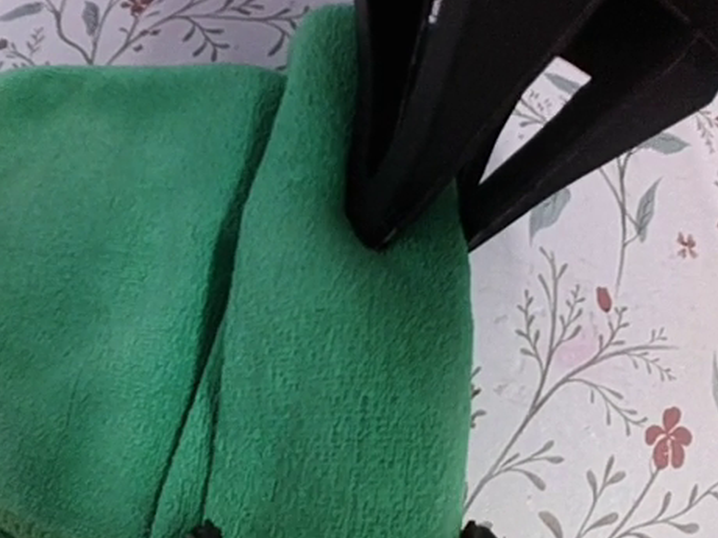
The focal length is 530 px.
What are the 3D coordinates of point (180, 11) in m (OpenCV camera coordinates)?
(-0.075, -0.111, 0.201)

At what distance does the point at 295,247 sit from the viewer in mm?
117

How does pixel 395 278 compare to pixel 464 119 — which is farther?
pixel 395 278

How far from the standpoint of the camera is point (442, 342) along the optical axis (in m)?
0.11

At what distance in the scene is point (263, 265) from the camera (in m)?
0.12

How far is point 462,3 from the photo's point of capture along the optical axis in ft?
0.23

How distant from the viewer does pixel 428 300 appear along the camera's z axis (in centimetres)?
11.3

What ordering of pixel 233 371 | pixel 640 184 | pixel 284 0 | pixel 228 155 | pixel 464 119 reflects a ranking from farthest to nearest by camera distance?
pixel 284 0 > pixel 640 184 > pixel 228 155 > pixel 233 371 > pixel 464 119

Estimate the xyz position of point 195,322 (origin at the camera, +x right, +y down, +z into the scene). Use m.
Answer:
(-0.042, 0.014, 0.131)

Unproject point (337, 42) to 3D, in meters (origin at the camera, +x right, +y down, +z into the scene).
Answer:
(-0.005, -0.061, 0.135)

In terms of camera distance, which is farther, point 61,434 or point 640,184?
point 640,184

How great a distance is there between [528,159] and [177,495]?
0.11 m

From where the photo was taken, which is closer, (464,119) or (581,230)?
(464,119)

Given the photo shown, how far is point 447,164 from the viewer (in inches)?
3.81

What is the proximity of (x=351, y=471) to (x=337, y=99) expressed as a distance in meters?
0.09

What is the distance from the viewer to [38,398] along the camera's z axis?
118 mm

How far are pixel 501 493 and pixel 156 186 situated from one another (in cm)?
13.0

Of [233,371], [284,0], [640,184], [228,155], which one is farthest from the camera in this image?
[284,0]

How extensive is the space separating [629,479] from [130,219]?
0.16m

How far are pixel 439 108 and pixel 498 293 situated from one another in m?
0.08

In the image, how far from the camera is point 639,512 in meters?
0.13

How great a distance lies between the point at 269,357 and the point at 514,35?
0.253 feet

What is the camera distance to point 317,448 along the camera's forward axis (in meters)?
0.10
